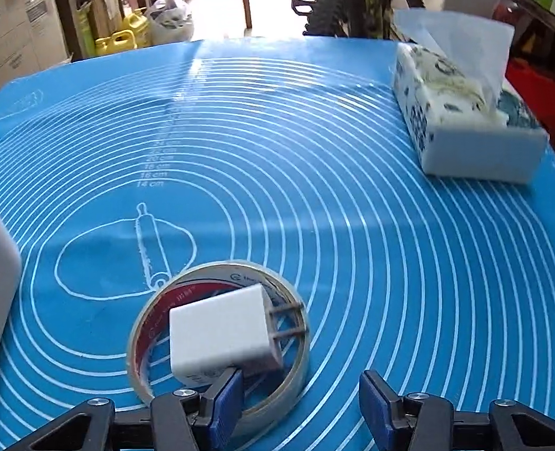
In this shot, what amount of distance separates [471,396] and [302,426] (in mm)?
82

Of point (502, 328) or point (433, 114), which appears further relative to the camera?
point (433, 114)

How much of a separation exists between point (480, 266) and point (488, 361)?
60 millimetres

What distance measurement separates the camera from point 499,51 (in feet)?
0.65

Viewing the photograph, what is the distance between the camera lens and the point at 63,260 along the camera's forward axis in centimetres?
22.8

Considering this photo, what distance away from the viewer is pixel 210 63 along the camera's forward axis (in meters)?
0.40

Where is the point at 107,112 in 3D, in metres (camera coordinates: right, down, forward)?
(-0.164, -0.114, 0.348)

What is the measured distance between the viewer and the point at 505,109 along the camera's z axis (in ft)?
0.76

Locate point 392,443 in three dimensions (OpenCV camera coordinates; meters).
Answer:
(0.029, 0.055, 0.086)

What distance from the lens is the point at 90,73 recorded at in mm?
426

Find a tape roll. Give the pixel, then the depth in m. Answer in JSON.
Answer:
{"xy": [296, 375], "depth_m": 0.154}

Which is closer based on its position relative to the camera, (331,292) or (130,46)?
(331,292)

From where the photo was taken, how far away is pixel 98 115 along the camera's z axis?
347 mm

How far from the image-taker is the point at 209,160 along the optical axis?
0.28m

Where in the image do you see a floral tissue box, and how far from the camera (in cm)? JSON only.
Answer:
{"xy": [462, 124], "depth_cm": 22.6}

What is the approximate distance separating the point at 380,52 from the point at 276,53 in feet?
0.38

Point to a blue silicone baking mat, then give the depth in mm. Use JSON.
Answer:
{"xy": [362, 234], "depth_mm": 227}

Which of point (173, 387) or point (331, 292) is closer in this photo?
point (173, 387)

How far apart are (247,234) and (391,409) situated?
0.497 feet

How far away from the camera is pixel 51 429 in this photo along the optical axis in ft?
0.23
